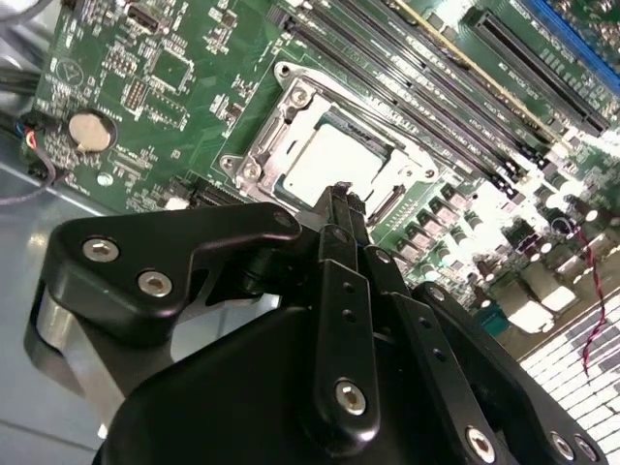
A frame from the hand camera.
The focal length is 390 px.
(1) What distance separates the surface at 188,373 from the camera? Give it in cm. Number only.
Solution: 6.4
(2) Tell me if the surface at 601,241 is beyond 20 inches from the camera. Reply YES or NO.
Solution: NO
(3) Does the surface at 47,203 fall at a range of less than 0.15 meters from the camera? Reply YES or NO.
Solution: NO
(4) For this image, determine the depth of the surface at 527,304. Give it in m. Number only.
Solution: 0.223
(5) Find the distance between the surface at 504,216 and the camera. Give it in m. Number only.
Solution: 0.225
